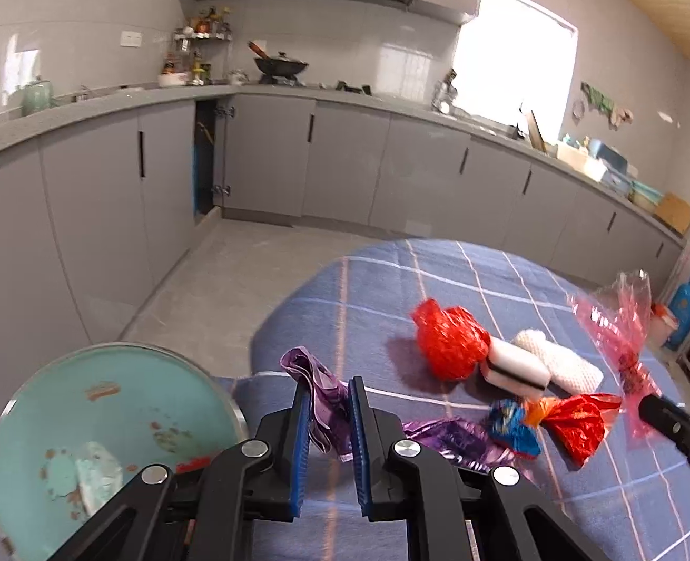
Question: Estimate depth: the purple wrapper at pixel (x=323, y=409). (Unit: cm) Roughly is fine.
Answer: 11

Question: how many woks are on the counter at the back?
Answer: One

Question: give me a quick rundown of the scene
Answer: A two-jaw gripper is over a table with a blue checked cloth, holding a purple wrapper. Other crumpled wrappers and a few small items lie to the right, and a round teal container is at the lower left. Behind is a kitchen with grey cabinets, a long counter and a bright window.

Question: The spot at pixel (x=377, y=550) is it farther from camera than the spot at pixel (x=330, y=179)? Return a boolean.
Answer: False

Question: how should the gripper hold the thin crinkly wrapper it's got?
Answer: Light, steady pinch; avoid tearing it

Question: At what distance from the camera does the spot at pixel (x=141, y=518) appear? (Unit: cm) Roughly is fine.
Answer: 4

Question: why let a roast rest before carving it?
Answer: Resting lets the juices settle back into the meat so less runs out when you cut it.

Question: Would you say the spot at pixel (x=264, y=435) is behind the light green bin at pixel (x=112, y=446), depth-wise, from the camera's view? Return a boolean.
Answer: False

